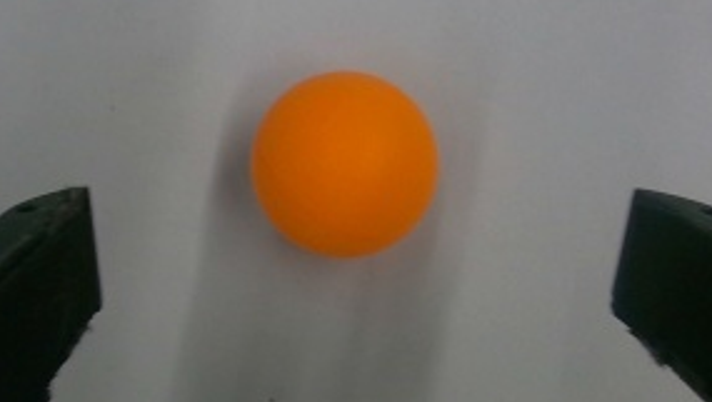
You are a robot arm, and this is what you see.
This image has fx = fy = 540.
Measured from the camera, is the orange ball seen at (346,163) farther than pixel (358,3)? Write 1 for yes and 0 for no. 0
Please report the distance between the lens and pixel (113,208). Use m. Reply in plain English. Pixel (113,208) lies at roughly 0.143 metres from the camera.
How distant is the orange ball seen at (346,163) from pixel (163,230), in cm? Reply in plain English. The distance from pixel (163,230) to the orange ball seen at (346,163) is 6.4 centimetres.
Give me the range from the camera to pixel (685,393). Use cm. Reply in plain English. Measured from the camera, pixel (685,393) is 15.7 centimetres away.
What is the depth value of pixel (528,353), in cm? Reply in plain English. Pixel (528,353) appears at a camera distance of 15.3 centimetres.
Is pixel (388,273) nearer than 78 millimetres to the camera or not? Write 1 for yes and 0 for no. 0
